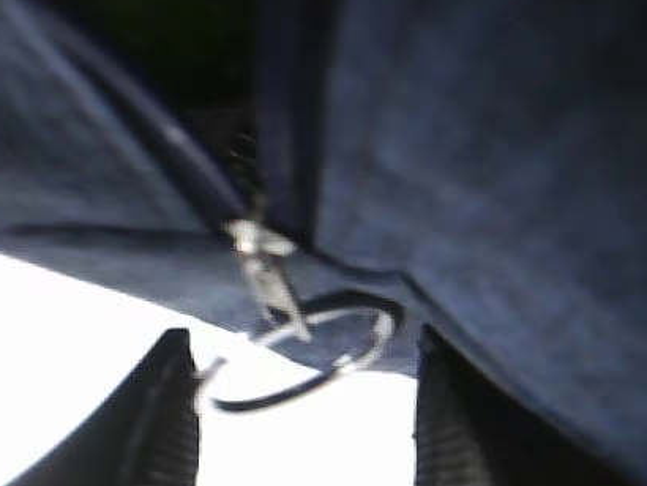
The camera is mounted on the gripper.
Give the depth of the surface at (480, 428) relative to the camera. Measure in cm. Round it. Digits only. 9
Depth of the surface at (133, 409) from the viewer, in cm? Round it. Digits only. 9
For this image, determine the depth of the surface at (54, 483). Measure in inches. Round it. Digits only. 3
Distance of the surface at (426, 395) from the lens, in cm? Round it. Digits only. 11
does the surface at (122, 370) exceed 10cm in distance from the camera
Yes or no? Yes.
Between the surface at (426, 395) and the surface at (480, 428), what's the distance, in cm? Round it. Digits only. 2
